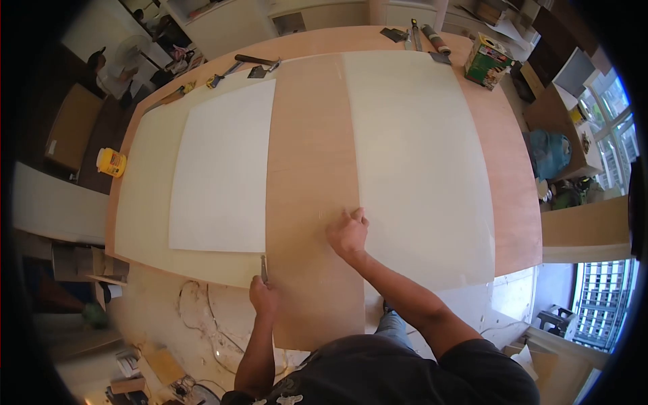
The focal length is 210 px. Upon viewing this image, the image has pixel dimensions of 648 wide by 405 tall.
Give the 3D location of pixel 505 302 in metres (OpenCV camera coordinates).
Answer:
(1.512, 0.802, 1.142)

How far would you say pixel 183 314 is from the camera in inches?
53.10

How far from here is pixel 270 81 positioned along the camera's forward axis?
71.9 cm

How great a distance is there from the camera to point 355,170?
0.599m

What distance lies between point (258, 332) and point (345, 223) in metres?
0.350

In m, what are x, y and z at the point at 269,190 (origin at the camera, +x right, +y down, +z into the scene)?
(-0.184, -0.056, 0.621)

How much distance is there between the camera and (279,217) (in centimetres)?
59.9

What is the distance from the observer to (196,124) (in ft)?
2.369

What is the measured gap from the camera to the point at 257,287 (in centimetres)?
50.7

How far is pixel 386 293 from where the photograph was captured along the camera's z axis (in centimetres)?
38.9

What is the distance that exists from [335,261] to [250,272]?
0.250 meters

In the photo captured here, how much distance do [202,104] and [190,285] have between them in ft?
4.483

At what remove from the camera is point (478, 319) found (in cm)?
112.9

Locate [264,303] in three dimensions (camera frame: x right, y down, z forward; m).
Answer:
(-0.166, 0.247, 0.478)

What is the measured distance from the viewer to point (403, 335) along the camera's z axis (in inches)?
24.57

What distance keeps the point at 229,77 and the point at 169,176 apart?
0.545m

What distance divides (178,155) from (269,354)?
82.3 centimetres

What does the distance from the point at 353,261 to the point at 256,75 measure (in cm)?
86.6
